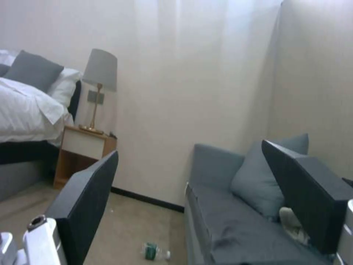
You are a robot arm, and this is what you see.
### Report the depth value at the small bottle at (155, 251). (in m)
1.05 m

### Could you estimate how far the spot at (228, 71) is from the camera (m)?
1.99 m

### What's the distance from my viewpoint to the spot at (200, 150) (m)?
1.81 m

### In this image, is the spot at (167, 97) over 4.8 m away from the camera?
no

